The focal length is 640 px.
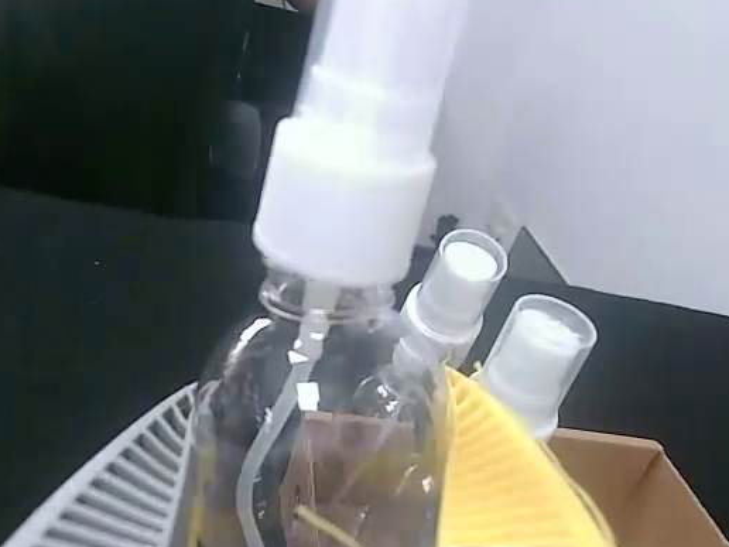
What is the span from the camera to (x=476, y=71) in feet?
5.69

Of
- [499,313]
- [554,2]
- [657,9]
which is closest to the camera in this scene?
[499,313]

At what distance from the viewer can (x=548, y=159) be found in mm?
1398

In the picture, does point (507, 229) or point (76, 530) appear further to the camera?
point (507, 229)

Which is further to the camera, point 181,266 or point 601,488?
point 181,266

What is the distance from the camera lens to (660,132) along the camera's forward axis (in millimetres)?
1085

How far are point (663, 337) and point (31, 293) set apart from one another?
1.448 ft

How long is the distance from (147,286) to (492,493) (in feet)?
1.02

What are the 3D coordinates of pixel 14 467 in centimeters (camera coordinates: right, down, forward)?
(-13.7, 7.6, 24.4)

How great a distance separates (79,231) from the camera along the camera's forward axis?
1.312 ft

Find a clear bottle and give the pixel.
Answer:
(304, 479)

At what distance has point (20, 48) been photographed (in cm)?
50.6

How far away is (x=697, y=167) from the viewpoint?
99.8 cm

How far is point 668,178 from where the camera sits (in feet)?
3.44

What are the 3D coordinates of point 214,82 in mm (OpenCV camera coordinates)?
(-145, -184, 611)

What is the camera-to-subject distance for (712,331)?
541 mm

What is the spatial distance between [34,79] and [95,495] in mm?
537

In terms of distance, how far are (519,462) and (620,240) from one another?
1111mm
